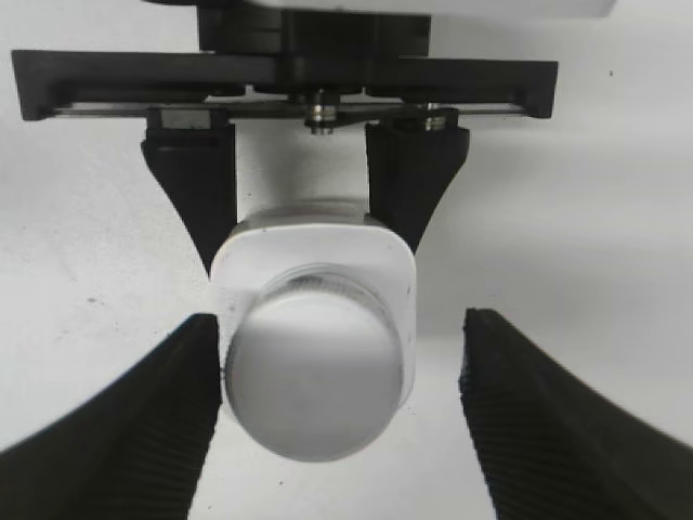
Input: Sideways move to line up with the cap located at column 314, row 375, please. Measure in mm.
Output: left: 6
Input: How far does the cap located at column 314, row 375 lie from the point of view of this shot? Measure in mm.
Output: 112
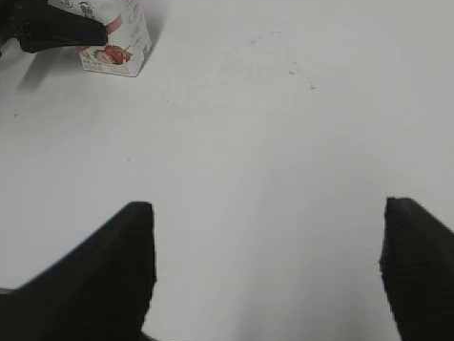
Input: Sideways move to line up with the bottle located at column 112, row 10, please. Measure in mm.
Output: left: 131
Input: How far does the bottle located at column 112, row 10 lie from the point of view of this shot? Measure in mm.
Output: 406
